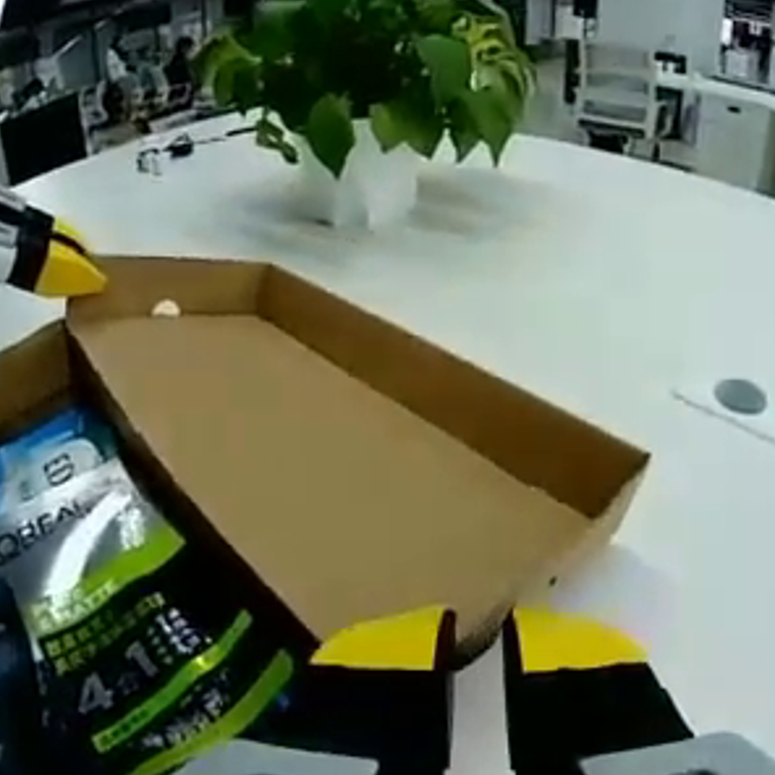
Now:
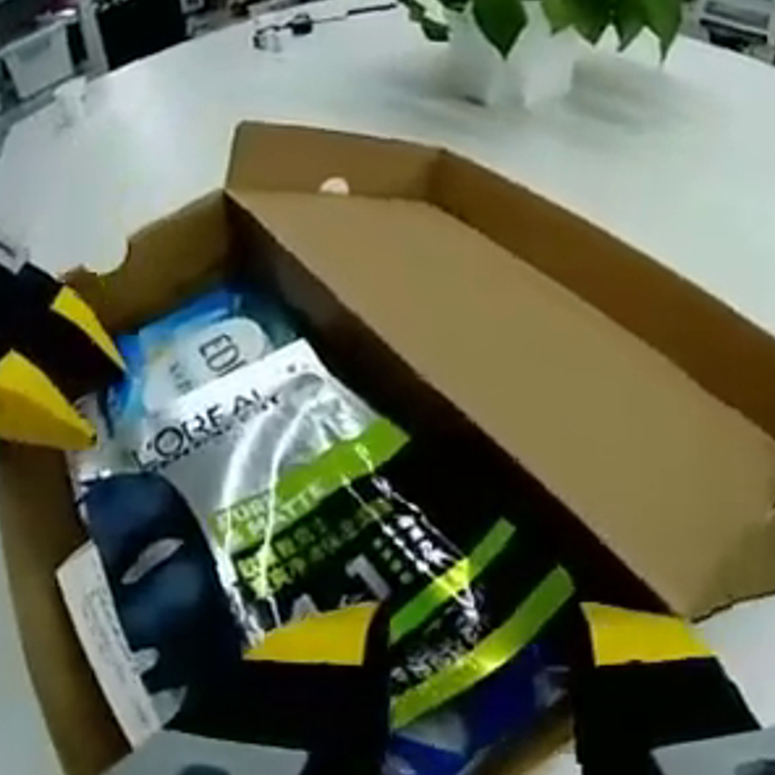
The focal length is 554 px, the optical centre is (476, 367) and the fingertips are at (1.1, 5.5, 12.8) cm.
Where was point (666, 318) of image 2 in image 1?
[467, 409]
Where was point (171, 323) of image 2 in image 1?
[27, 442]
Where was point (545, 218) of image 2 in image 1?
[357, 325]
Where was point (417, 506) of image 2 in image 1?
[182, 601]
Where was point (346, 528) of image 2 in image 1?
[128, 618]
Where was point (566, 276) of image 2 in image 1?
[375, 378]
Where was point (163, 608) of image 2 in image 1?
out of view
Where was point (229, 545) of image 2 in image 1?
[40, 631]
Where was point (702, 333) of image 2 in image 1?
[501, 419]
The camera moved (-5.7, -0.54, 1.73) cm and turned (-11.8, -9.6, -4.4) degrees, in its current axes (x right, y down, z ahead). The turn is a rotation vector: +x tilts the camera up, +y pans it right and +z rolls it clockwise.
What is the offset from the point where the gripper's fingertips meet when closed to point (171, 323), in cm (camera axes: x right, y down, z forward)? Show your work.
Match in image 1: (27, 442)
Lens distortion: too large to triangulate
Depth ~ 27.5 cm
Right of the camera ~ -17.1 cm
Down from the camera ~ -2.4 cm
Offset = (right, down, depth) - fingertips = (-17.1, -2.4, 27.5) - (1.1, 5.5, 12.8) = (-18.2, -7.9, 14.7) cm
Between the fingers? no
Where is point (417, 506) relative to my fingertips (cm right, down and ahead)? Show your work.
Match in image 1: (182, 601)
Lens distortion: too large to triangulate
Depth ~ 16.6 cm
Right of the camera = (x - centre x) * depth / focal length = (417 - 476) * 16.6 / 554 = -1.8 cm
Down from the camera = (y - centre y) * depth / focal length = (506 - 367) * 16.6 / 554 = 4.2 cm
Offset = (right, down, depth) - fingertips = (-1.8, 4.2, 16.6) - (1.1, 5.5, 12.8) = (-2.9, -1.3, 3.8) cm
Between the fingers? no
